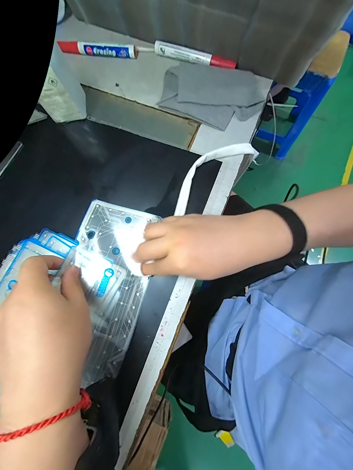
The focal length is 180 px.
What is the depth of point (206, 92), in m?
0.28
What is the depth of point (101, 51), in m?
0.29
